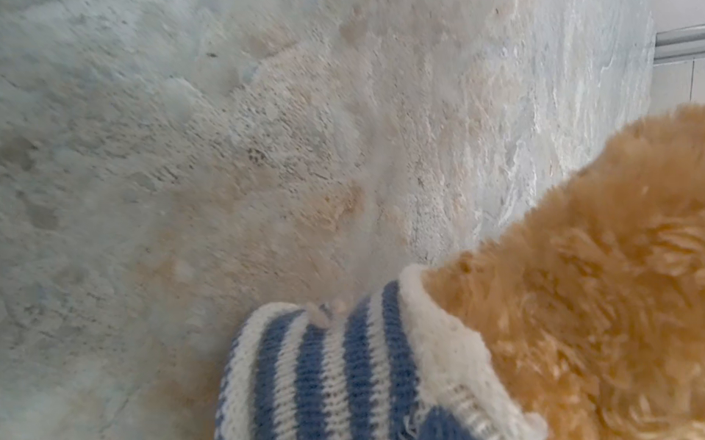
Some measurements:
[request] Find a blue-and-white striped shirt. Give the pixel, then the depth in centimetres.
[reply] (331,430), 10.0 cm
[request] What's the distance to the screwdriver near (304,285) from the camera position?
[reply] I don't see any screwdriver in this image.
